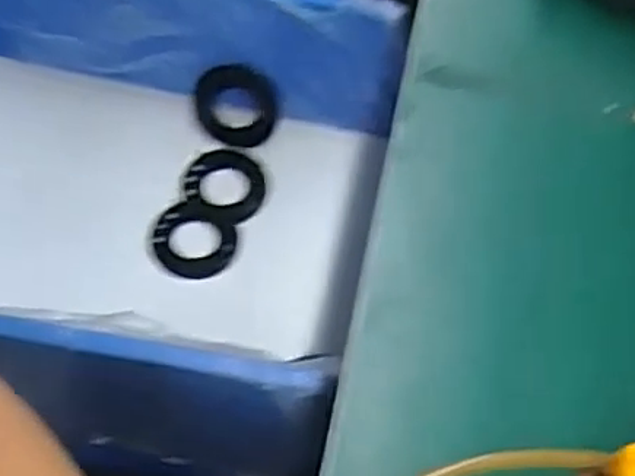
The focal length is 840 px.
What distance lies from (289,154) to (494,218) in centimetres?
44.3

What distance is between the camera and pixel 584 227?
20.93 inches

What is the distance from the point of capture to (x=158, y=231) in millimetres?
897

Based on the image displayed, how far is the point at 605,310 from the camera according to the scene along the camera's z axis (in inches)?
20.39

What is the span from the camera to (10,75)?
94.1 centimetres

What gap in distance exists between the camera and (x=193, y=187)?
36.87 inches

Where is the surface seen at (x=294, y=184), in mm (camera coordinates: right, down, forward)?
(-27, -57, 945)

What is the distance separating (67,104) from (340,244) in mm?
343

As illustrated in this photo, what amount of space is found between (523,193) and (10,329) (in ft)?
1.249

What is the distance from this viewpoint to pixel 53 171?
37.64 inches

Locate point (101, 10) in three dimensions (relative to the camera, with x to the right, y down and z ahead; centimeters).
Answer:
(-21.6, -22.2, 85.7)

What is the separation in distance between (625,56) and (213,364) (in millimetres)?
358

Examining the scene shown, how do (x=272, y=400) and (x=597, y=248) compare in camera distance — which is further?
(x=272, y=400)

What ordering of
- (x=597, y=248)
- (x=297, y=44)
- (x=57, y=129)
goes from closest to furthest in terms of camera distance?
1. (x=597, y=248)
2. (x=297, y=44)
3. (x=57, y=129)

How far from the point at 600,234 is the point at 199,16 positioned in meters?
0.481

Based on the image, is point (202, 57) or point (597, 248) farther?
point (202, 57)

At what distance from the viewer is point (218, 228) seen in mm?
910

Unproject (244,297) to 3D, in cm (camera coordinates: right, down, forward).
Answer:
(-8.4, 6.9, 95.6)

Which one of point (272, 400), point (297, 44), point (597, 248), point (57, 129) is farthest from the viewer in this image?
point (57, 129)

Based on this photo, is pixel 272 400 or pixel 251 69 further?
pixel 251 69

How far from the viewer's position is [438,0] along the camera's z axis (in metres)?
0.608

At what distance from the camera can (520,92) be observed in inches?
22.71

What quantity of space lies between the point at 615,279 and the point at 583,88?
5.25 inches
